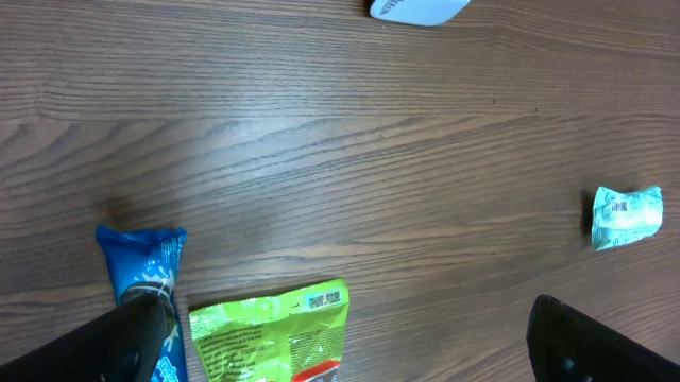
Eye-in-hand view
Along the gripper's pointing direction, would the blue Oreo pack at (x=142, y=253) lie beyond a 0.06 metres advance? (Y/N)
Answer: Y
Do you know how far the fingertips are from the green snack packet at (x=268, y=339)? [meters] Answer in a sentence.
Answer: From the fingertips, the distance to the green snack packet at (x=268, y=339) comes to 0.236 metres.
Tell me which way, left or right, the TCP should go for the blue Oreo pack at (x=142, y=253). Answer in a sentence.
Answer: Measured against the claw, the blue Oreo pack at (x=142, y=253) lies left.
Where's the white barcode scanner at (x=411, y=15) relative to the claw, left or right? Answer in a sentence.
Answer: The white barcode scanner at (x=411, y=15) lies to the gripper's right.
How far does the arm still need to advance before the fingertips are even with the white barcode scanner at (x=411, y=15)? [meters] Answer in a sentence.
Answer: To be level with the white barcode scanner at (x=411, y=15), the gripper must still advance 0.302 metres.
